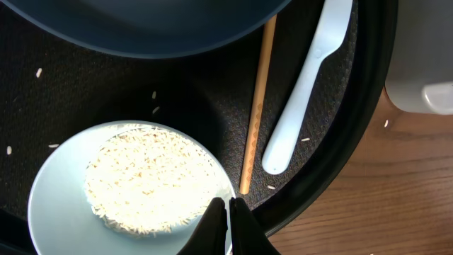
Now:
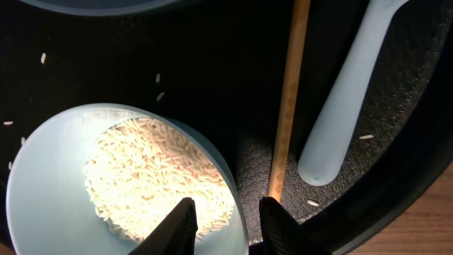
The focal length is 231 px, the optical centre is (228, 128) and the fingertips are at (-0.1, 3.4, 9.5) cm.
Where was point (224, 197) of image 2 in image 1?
[209, 187]
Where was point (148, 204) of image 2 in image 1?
[148, 198]
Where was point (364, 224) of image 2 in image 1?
[303, 199]
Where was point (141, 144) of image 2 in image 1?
[143, 150]
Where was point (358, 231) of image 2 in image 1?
[298, 204]
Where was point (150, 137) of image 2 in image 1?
[152, 143]
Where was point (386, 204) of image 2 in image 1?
[317, 183]
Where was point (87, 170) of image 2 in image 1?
[86, 174]
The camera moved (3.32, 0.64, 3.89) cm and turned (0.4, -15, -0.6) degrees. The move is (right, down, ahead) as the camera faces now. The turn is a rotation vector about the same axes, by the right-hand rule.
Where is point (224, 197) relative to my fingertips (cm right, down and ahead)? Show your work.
Match in image 1: (209, 187)
Lens distortion: small
Without the rotation = (209, 187) rotated by (-0.4, 15, 0.6) degrees = (269, 190)
Shift in x = 269 - 224 = 45 px
Pixels from centre = 269 - 228 = 41 px
Depth = (focal length × move right - pixels from centre × move ahead) / shift = (231 × 3.32 - 41 × 3.89) / 45 = (766.92 - 159.49) / 45 = 607.43 / 45 = 13.5 cm
Right of the camera = (x - centre x) × depth / focal length = (224 - 228) × 13.5 / 231 = -0.2 cm
Down from the camera = (y - centre y) × depth / focal length = (197 - 128) × 13.5 / 231 = 4.0 cm
From the fingertips = (right, down, depth) - fingertips = (-0.2, 4.0, 13.5) - (-0.1, 3.4, 9.5) = (-0.1, 0.6, 4.0) cm
Would the fingertips close on that exact spot? no
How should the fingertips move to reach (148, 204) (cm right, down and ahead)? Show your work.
Match in image 1: (148, 198)
Lens distortion: small
Without the rotation = (148, 198) rotated by (-0.4, 15, 0.6) degrees = (211, 196)
Shift in x = 211 - 148 = 63 px
Pixels from centre = 211 - 228 = -17 px
Depth = (focal length × move right - pixels from centre × move ahead) / shift = (231 × 3.32 - (-17) × 3.89) / 63 = (766.92 - (-66.13)) / 63 = 833.05 / 63 = 13.2 cm
Right of the camera = (x - centre x) × depth / focal length = (148 - 228) × 13.2 / 231 = -4.6 cm
Down from the camera = (y - centre y) × depth / focal length = (204 - 128) × 13.2 / 231 = 4.3 cm
From the fingertips = (right, down, depth) - fingertips = (-4.6, 4.3, 13.2) - (-0.1, 3.4, 9.5) = (-4.5, 0.9, 3.7) cm
Would the fingertips close on that exact spot? no
